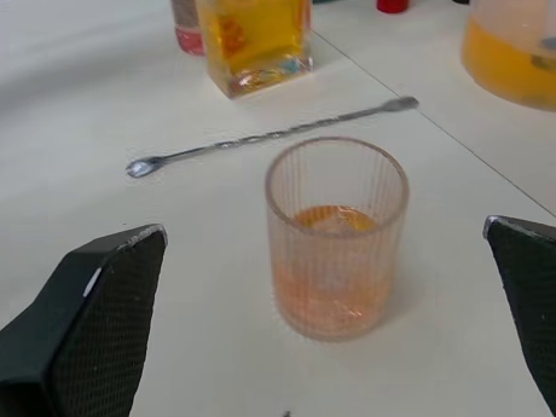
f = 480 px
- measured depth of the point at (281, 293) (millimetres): 266
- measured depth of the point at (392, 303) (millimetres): 284
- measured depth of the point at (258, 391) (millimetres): 251
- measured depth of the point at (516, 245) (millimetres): 93
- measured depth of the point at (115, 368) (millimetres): 74
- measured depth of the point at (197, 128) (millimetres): 403
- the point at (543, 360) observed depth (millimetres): 84
